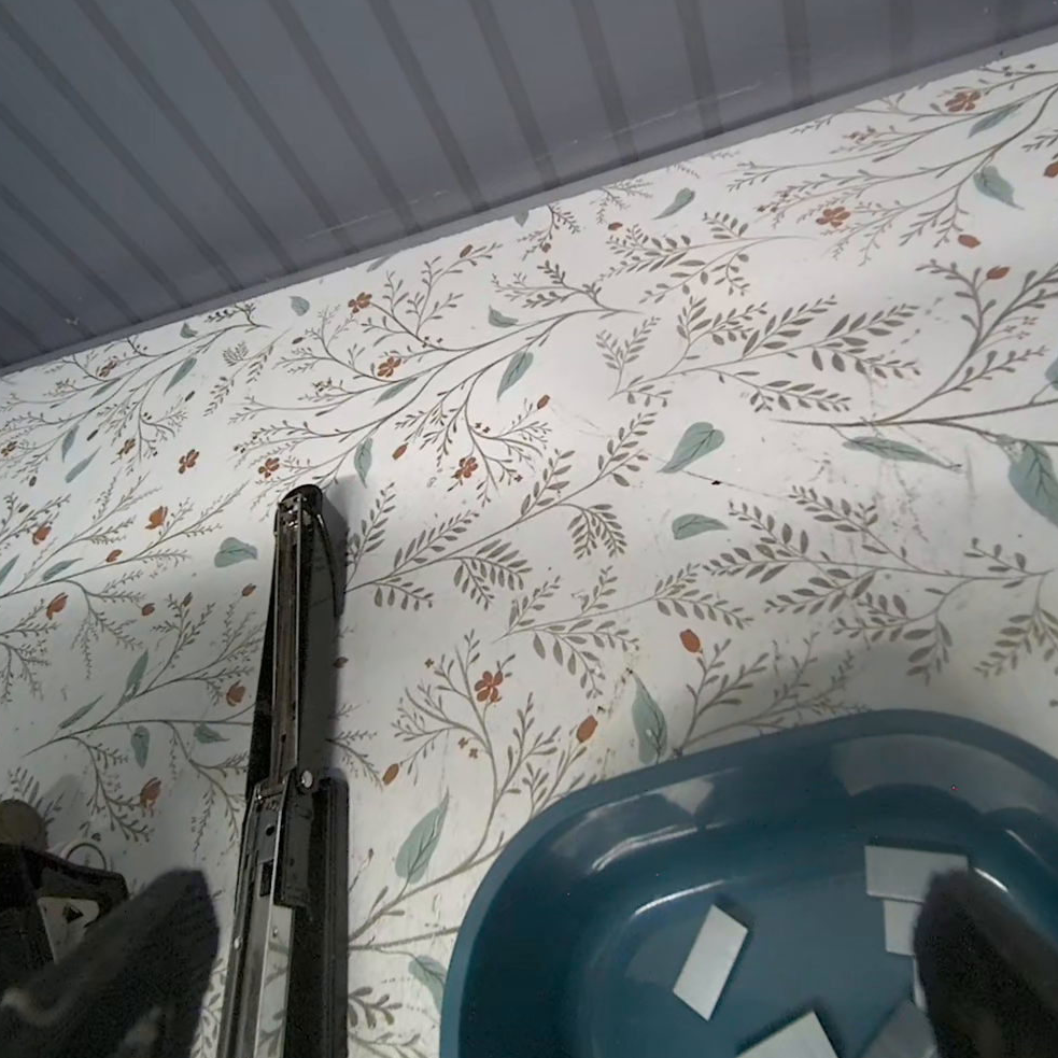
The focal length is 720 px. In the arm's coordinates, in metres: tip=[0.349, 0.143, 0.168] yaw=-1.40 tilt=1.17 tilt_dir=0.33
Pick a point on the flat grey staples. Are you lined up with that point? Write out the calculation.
Flat grey staples: pixel (710, 959)
Spot straight below the gripper: (748, 1017)
Gap right in the image: about -0.009 m
Gap up in the image: about 0.014 m
Image right, in the arm's axes = (cos(yaw), sin(yaw)) = (cos(-1.40), sin(-1.40)) = (0.170, -0.985)
Image up, in the arm's axes = (-sin(yaw), cos(yaw)) = (0.985, 0.170)
Move = gap right * image right + gap up * image up = -0.009 * (0.170, -0.985) + 0.014 * (0.985, 0.170) = (0.012, 0.011) m
Target = tip + move = (0.349, 0.143) + (0.012, 0.011) = (0.361, 0.154) m
Distance to move = sqrt(0.012^2 + 0.011^2) = 0.016 m
Lined up (within 0.02 m)? 0.016 < 0.02, so yes
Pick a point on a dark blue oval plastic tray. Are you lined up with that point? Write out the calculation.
Dark blue oval plastic tray: pixel (579, 841)
Spot straight below the gripper: (748, 1017)
Gap right in the image: about -0.032 m
Gap up in the image: about 0.036 m
Image right, in the arm's axes = (cos(yaw), sin(yaw)) = (cos(-1.40), sin(-1.40)) = (0.170, -0.985)
Image up, in the arm's axes = (-sin(yaw), cos(yaw)) = (0.985, 0.170)
Move = gap right * image right + gap up * image up = -0.032 * (0.170, -0.985) + 0.036 * (0.985, 0.170) = (0.030, 0.038) m
Target = tip + move = (0.349, 0.143) + (0.030, 0.038) = (0.379, 0.181) m
Distance to move = sqrt(0.030^2 + 0.038^2) = 0.048 m
Lined up (within 0.02 m)? 0.048 >= 0.02, so no
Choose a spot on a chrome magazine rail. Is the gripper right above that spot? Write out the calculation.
Chrome magazine rail: pixel (288, 695)
Spot straight below the gripper: (748, 1017)
Gap right in the image: about -0.169 m
Gap up in the image: about 0.109 m
Image right, in the arm's axes = (cos(yaw), sin(yaw)) = (cos(-1.40), sin(-1.40)) = (0.170, -0.985)
Image up, in the arm's axes = (-sin(yaw), cos(yaw)) = (0.985, 0.170)
Move = gap right * image right + gap up * image up = -0.169 * (0.170, -0.985) + 0.109 * (0.985, 0.170) = (0.079, 0.185) m
Target = tip + move = (0.349, 0.143) + (0.079, 0.185) = (0.428, 0.328) m
Distance to move = sqrt(0.079^2 + 0.185^2) = 0.201 m
Lined up (within 0.02 m)? 0.201 >= 0.02, so no
